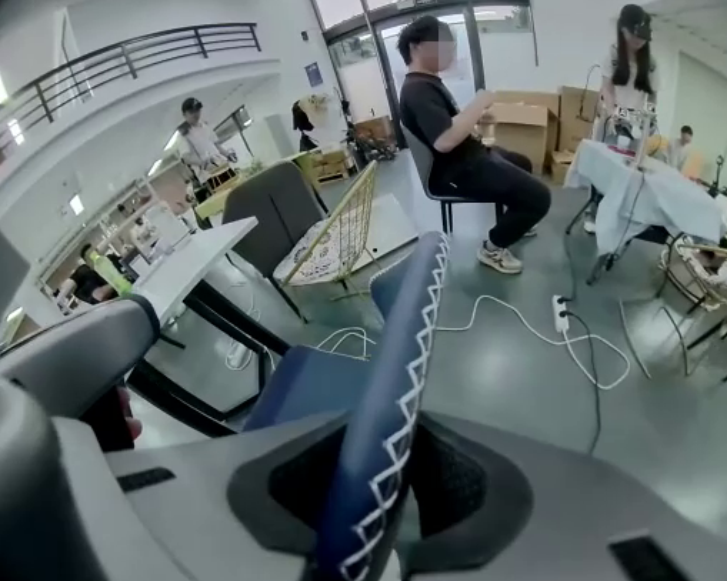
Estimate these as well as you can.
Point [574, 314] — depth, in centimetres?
~74.5 cm
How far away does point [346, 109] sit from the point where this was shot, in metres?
~3.280 m
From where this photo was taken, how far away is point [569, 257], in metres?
~0.979 m
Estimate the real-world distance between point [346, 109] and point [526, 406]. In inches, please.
~183.0 in
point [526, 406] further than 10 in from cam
Yes
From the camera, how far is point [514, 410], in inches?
~24.0 in
